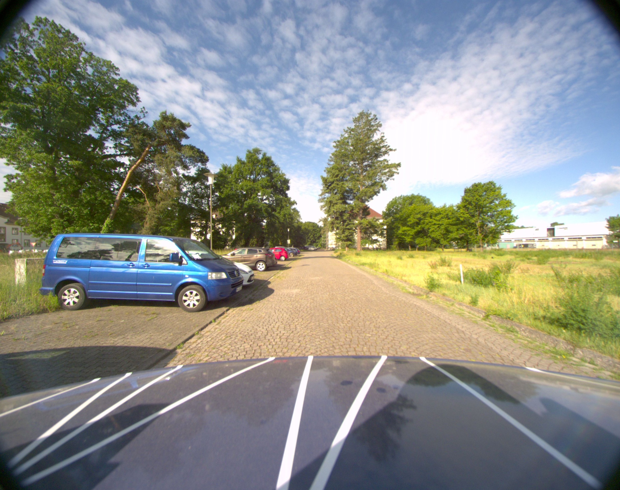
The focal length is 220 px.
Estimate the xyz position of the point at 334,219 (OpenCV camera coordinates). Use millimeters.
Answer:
(4996, -6142, 47002)

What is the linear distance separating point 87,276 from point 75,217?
3308 cm

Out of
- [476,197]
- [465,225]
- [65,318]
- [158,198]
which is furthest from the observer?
[465,225]

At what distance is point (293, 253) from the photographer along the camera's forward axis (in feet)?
115

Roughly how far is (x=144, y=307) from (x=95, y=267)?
5.13 feet

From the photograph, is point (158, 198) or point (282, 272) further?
point (158, 198)

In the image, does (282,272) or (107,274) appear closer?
(107,274)

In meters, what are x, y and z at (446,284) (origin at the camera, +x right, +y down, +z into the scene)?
(5.15, 1.40, 8.28)

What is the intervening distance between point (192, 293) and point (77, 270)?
9.44ft

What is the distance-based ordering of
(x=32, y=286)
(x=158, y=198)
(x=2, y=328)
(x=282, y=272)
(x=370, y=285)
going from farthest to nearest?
1. (x=158, y=198)
2. (x=282, y=272)
3. (x=370, y=285)
4. (x=32, y=286)
5. (x=2, y=328)

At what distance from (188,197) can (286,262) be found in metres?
29.3

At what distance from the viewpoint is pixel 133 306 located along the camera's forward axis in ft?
17.5

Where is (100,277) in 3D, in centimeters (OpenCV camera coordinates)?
(-512, 74, 530)

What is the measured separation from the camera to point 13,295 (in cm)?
553

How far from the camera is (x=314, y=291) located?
26.6 ft

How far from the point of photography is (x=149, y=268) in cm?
531

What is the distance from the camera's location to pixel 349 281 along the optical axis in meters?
10.5

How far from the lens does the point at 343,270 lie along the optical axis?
48.6ft

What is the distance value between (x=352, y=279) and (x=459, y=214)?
1259 inches

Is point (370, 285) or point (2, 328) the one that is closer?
point (2, 328)

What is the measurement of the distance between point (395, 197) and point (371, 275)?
65309 millimetres

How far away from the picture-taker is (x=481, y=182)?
33981mm

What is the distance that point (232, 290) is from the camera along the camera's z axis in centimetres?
611
